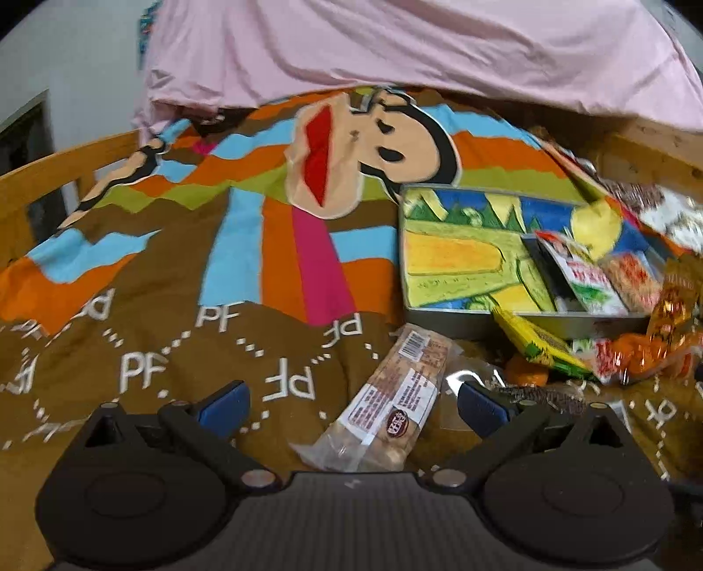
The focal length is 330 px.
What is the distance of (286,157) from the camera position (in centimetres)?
40.8

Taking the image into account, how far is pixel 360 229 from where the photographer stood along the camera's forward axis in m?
0.362

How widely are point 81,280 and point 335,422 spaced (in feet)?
0.871

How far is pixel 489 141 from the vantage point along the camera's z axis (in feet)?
1.616

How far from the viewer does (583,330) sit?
0.235m

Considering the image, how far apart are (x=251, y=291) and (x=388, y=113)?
453 mm

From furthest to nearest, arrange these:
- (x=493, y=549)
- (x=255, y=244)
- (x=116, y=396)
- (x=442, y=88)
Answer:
(x=442, y=88) > (x=255, y=244) > (x=116, y=396) > (x=493, y=549)

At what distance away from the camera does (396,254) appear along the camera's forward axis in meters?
0.322

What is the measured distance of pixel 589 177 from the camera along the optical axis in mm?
437

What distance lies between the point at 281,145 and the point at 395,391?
42.1 cm

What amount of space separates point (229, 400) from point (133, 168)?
51.6cm

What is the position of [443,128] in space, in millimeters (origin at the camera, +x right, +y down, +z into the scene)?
(160, -317, 506)

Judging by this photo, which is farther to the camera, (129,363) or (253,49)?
(253,49)

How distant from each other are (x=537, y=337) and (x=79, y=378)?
29.6 cm

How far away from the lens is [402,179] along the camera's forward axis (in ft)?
1.486

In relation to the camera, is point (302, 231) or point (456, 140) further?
point (456, 140)

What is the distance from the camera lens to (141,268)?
0.707 ft

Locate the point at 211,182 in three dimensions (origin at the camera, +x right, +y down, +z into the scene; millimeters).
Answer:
(-193, -168, 390)

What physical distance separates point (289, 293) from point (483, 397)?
19.2 cm

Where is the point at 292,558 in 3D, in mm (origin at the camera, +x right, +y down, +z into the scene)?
(-9, 37, 37)

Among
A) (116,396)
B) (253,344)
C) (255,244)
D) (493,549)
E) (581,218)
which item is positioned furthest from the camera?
(581,218)

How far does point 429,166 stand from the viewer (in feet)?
1.540

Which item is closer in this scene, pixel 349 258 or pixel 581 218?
pixel 349 258
